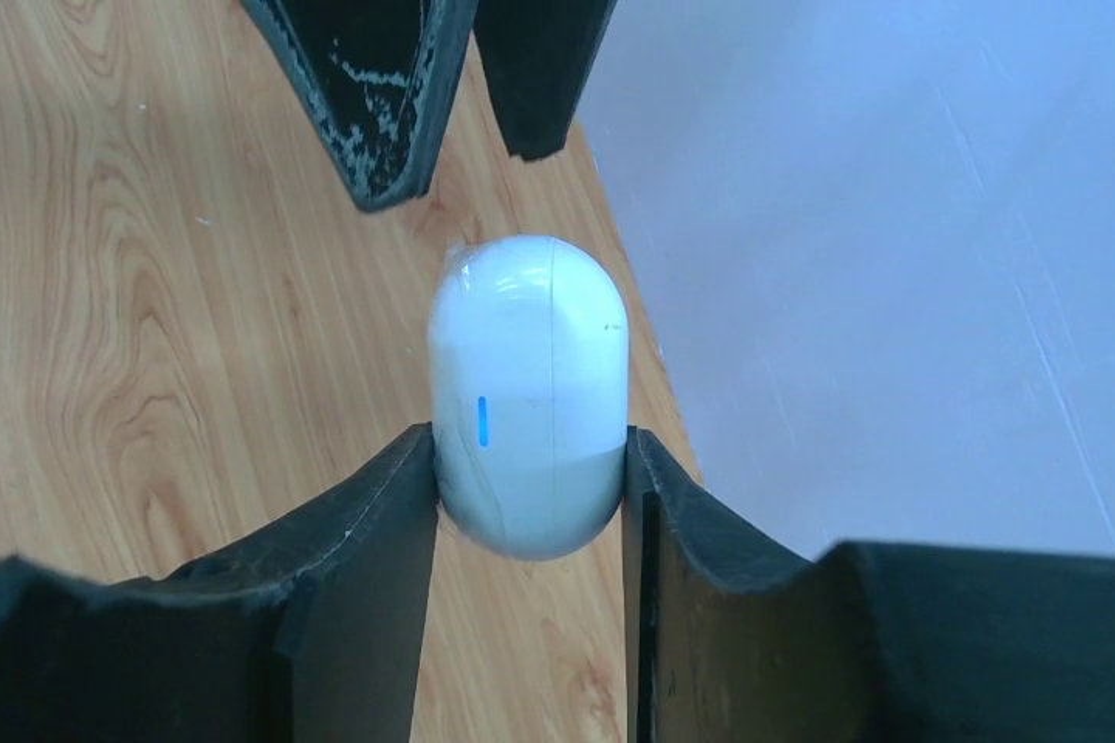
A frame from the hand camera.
Teleop here, how wide is the white oval charging case near (528, 316) so I can set the jaws?
(A) 3.8 cm
(B) 2.2 cm
=> (A) 3.8 cm
How far is the white oval charging case near (528, 316) from where the picture was taken?
(A) 2.0 cm
(B) 3.7 cm
(C) 12.1 cm
(D) 6.7 cm
=> (C) 12.1 cm
How long is it, the white oval charging case near (528, 316)?
(A) 3.4 cm
(B) 12.2 cm
(C) 6.4 cm
=> (C) 6.4 cm
